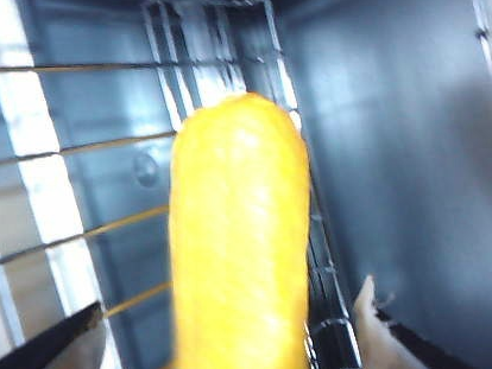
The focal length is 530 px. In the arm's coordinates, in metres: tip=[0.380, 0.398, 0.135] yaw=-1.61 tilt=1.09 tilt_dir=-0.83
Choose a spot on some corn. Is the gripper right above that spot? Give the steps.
Corn: at (238, 299)
Where the gripper would land: (234, 316)
Gap right in the image ≈ -0.014 m
Gap up in the image ≈ 0.001 m
Image right, in the arm's axes = (cos(yaw), sin(yaw)) = (cos(-1.61), sin(-1.61)) = (-0.039, -0.999)
Image up, in the arm's axes = (-sin(yaw), cos(yaw)) = (0.999, -0.039)
Move = gap right × image right + gap up × image up = -0.014 × (-0.039, -0.999) + 0.001 × (0.999, -0.039) = (0.002, 0.014) m
Target = tip + move = (0.380, 0.398) + (0.002, 0.014) = (0.382, 0.412) m
Distance to move = √(0.002² + 0.014²) = 0.014 m
Lined up (within 0.02 m)? 0.014 < 0.02, so yes
